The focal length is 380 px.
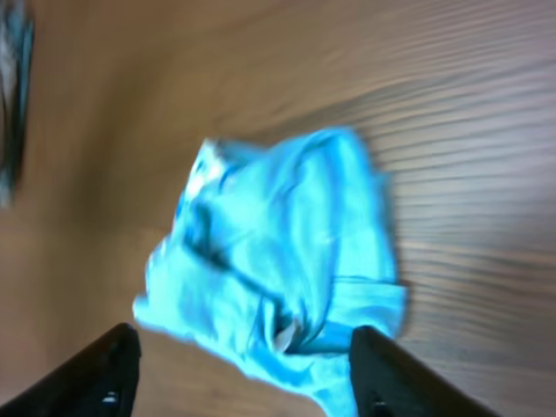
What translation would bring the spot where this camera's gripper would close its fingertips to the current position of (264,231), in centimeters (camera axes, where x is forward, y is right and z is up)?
(18.9, -0.2, 1.7)

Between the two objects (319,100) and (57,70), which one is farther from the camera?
(57,70)

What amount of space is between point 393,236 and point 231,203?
128 mm

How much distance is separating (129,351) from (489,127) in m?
0.269

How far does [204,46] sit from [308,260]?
10.04 inches

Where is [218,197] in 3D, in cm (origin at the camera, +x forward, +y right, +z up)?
(30.4, -4.9, 0.9)

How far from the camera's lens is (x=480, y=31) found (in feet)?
0.882

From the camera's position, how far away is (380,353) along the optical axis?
0.078 metres

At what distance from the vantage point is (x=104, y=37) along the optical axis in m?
0.466

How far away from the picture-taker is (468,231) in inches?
10.78

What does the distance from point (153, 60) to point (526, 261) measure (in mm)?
404

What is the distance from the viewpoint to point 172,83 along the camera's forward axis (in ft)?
1.344

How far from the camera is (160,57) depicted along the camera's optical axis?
0.417m

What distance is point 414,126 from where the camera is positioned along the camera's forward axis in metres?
0.290

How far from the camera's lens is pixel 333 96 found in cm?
32.0

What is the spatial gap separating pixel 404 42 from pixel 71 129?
1.450 ft

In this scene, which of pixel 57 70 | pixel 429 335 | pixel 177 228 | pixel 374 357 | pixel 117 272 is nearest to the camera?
pixel 374 357

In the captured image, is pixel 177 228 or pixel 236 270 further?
pixel 177 228

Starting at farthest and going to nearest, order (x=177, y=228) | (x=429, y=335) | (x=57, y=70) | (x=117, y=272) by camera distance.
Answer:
(x=57, y=70) > (x=117, y=272) > (x=177, y=228) > (x=429, y=335)

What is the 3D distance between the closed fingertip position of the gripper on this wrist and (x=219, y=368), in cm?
31.9

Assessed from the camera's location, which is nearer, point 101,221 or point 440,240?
point 440,240

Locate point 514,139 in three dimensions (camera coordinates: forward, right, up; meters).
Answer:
(0.260, 0.155, 0.045)

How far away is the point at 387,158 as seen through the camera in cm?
29.9

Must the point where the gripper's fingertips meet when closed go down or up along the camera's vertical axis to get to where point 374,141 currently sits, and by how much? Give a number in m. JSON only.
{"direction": "up", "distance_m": 0.087}

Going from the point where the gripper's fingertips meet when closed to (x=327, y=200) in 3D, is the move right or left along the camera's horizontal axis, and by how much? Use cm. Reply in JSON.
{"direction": "right", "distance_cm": 4.3}

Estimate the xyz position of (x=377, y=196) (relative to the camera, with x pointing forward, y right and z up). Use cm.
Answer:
(29.8, 7.5, 0.9)

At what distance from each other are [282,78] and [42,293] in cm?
48.8
